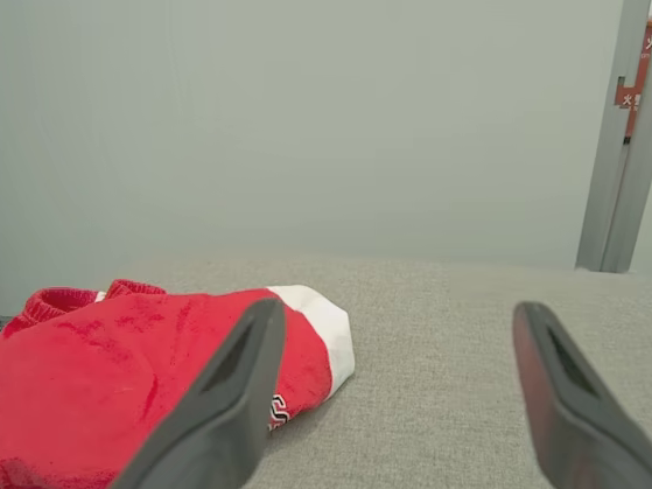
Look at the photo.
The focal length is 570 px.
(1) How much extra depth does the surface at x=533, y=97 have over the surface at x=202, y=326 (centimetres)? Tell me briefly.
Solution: 34.6 centimetres more distance.
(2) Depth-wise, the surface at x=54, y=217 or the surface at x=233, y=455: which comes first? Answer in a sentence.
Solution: That would be the surface at x=233, y=455.
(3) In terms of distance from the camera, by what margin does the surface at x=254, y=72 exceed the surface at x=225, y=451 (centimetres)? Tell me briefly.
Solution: About 68.9 centimetres further away.
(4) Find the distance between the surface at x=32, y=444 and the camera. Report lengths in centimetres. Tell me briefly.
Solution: 24.6 centimetres or so.
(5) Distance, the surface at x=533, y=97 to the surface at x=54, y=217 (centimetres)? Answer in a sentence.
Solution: My estimate is 72.4 centimetres.
